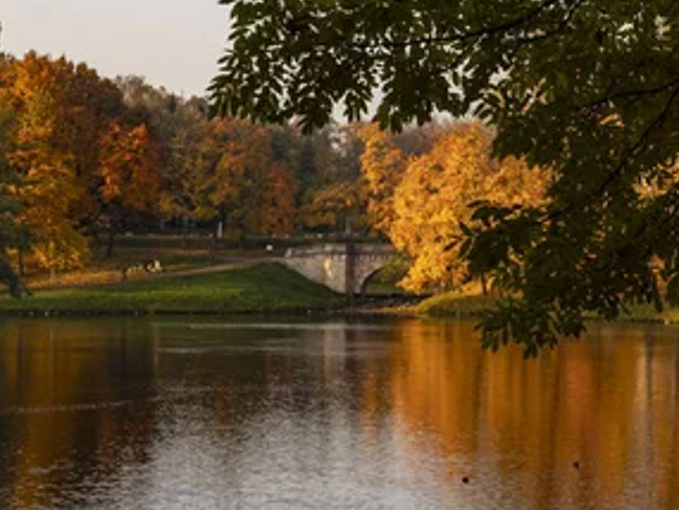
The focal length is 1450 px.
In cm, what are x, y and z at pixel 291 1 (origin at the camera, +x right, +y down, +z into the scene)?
(-33, -177, 1010)

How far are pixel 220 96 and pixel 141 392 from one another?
3342 centimetres

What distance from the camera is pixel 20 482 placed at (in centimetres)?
2862

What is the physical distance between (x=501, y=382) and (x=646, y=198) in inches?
1370

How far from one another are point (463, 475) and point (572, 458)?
2.89 m

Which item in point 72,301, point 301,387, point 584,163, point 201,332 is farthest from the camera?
point 72,301

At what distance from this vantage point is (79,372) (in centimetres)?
4863

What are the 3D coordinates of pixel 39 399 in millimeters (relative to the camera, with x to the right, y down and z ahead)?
(-8330, 3994, 41266)

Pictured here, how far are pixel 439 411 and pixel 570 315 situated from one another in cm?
2857

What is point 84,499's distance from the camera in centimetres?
2691

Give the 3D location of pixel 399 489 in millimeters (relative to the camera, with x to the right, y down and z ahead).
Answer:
(1141, 4458, 27872)

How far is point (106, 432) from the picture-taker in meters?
35.2

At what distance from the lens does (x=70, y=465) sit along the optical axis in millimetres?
30447

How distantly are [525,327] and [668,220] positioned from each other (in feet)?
4.22

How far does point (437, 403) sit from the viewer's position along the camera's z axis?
1591 inches

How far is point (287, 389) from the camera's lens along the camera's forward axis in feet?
143

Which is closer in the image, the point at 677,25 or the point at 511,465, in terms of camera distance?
the point at 677,25

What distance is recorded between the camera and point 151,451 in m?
32.3

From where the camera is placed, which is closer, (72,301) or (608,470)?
(608,470)

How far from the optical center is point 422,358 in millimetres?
54536

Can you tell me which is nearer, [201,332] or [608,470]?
[608,470]

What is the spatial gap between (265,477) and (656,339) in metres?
36.1

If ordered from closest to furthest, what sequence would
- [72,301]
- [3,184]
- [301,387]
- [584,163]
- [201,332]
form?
[584,163]
[301,387]
[3,184]
[201,332]
[72,301]
